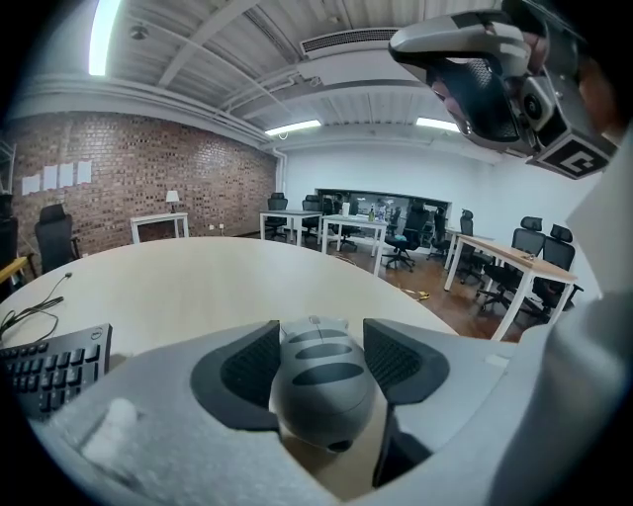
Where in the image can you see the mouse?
[321,384]

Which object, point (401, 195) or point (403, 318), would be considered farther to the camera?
point (401, 195)

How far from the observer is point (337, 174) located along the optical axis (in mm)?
3723

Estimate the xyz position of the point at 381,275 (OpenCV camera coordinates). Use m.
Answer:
(0.900, 0.384, 2.063)

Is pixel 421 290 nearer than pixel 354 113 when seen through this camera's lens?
Yes

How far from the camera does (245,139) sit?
2.912m

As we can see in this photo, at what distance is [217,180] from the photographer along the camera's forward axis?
2.628 metres

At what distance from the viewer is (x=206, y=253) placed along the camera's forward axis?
0.357 meters

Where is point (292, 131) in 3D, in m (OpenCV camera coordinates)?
(-0.672, -2.894, 3.088)

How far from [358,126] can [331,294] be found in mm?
4115

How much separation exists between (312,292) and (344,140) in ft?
12.098

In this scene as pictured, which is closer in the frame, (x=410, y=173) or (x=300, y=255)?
(x=300, y=255)

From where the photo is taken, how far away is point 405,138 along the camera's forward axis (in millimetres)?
2303

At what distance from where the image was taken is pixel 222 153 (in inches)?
99.91

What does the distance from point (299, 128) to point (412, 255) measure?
403.2cm

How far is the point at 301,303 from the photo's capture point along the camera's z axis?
203mm

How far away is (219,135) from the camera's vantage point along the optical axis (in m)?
2.319

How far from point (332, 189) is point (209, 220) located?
3111 mm
